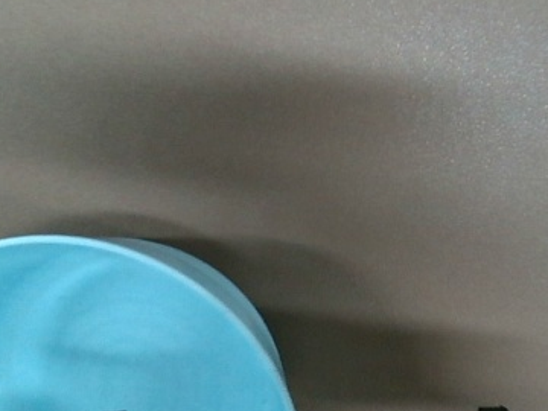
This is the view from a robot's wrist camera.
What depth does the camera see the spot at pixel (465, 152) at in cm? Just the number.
17.2

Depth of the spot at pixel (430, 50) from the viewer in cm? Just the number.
16.9

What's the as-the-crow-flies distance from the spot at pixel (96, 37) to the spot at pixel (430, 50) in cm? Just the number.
9.9

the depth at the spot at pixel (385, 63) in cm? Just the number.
17.2

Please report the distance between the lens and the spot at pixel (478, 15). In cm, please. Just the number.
16.6

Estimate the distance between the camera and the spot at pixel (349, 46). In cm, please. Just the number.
17.3

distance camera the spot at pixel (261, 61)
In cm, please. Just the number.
17.7

